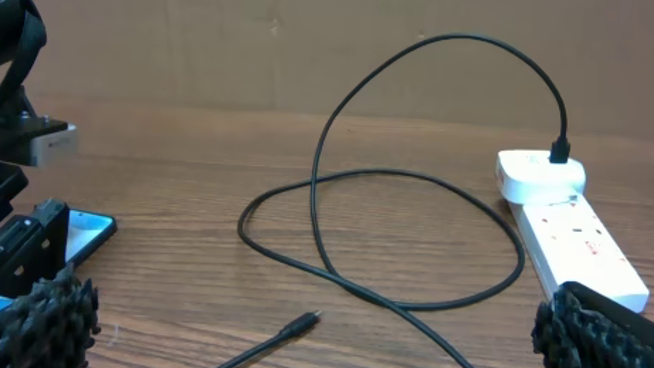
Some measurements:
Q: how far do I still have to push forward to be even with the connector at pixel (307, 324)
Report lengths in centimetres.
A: Around 15.5 cm forward.
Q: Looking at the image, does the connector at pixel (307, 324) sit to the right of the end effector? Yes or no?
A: No
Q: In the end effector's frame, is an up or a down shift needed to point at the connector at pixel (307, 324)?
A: Go down.
